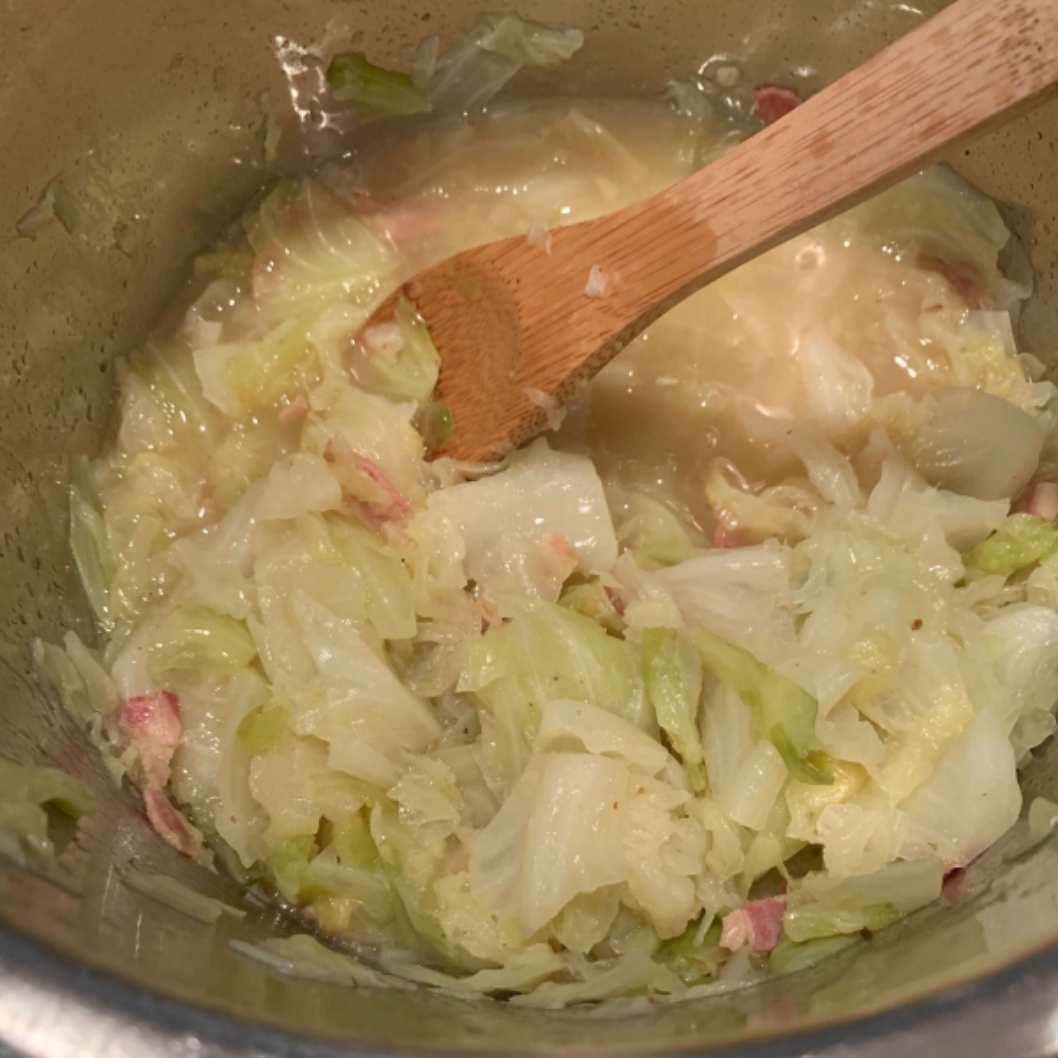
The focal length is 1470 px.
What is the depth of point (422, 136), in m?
0.401
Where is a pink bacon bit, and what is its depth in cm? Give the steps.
Location: (152, 734)
Edge pixels: (149, 695), (159, 789)
Apparent size = √((159 - 149)² + (789 - 695)²) = 95 px
True size ≈ 2.0 cm
Depth = focal length · true size / apparent size = 1470 · 2.0 / 95 = 30.9 cm
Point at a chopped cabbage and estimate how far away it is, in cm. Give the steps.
Location: (531, 510)
Edge pixels: (432, 512), (607, 508)
Apparent size = √((607 - 432)² + (512 - 508)²) = 175 px
True size ≈ 4.0 cm
Depth = focal length · true size / apparent size = 1470 · 4.0 / 175 = 33.6 cm
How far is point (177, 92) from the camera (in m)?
0.361
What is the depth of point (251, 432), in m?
0.361
